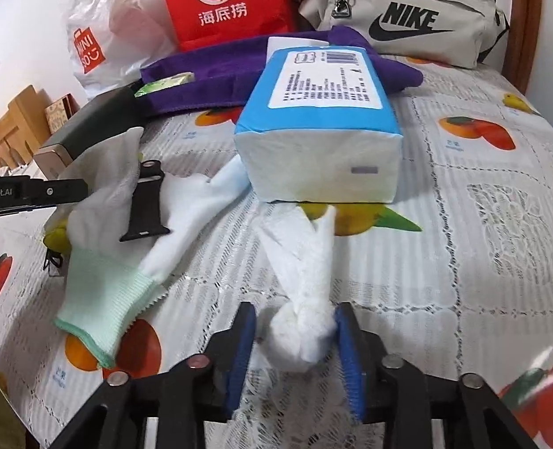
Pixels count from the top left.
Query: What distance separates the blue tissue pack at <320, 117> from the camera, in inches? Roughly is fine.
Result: About 5 inches.
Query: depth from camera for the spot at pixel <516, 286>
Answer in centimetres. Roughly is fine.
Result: The spot at pixel <516, 286> sits about 11 centimetres away.
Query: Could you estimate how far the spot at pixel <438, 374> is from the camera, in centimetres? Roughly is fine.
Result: Roughly 9 centimetres from the viewpoint.
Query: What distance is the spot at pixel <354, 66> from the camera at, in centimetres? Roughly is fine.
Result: The depth is 18 centimetres.
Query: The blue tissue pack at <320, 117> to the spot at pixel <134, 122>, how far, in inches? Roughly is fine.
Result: Approximately 10 inches.
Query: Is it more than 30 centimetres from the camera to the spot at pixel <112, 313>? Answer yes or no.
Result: No
